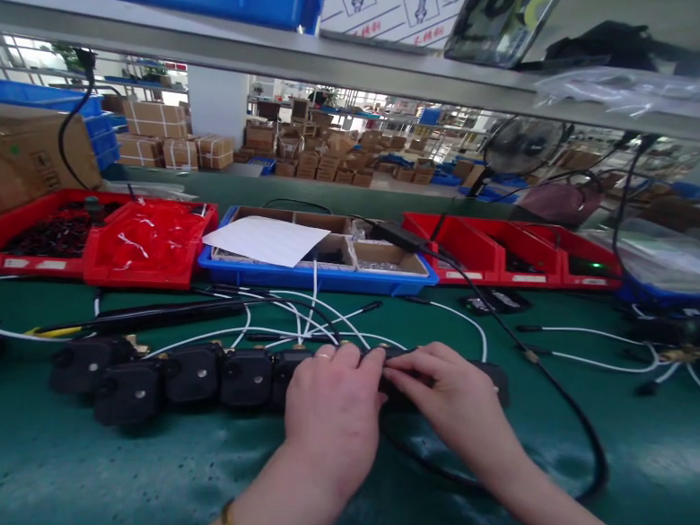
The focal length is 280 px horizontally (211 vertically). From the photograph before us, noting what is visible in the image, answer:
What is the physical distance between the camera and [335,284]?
20.46 inches

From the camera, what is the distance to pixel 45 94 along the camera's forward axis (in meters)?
0.70

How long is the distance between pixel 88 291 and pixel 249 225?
0.31 meters

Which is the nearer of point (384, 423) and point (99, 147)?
point (384, 423)

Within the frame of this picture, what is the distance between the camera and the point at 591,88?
13.55 inches

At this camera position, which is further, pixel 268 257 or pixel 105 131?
pixel 105 131

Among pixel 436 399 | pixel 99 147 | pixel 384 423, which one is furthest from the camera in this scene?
pixel 99 147

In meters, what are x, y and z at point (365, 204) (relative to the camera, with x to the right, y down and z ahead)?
(0.049, -0.266, 0.965)

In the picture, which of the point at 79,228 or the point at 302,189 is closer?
the point at 79,228

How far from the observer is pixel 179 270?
0.43 m

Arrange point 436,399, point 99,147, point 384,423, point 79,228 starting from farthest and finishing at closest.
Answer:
point 99,147, point 79,228, point 384,423, point 436,399

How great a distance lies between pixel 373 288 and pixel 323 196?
2.007 feet

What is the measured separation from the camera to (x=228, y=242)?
49.5 centimetres

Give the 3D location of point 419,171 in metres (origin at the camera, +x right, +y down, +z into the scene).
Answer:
(0.917, -1.650, 3.845)

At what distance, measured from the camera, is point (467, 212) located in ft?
5.33

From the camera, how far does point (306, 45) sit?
0.889 ft

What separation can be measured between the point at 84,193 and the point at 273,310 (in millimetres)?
516

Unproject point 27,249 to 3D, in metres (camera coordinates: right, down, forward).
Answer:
(-0.527, -0.026, 0.387)

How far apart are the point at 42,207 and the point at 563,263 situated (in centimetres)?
109.9

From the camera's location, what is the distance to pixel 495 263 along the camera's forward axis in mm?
665

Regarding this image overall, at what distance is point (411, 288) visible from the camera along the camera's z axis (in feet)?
1.89

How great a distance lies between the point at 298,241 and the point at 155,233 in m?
0.26

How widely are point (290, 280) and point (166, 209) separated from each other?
29.4 cm
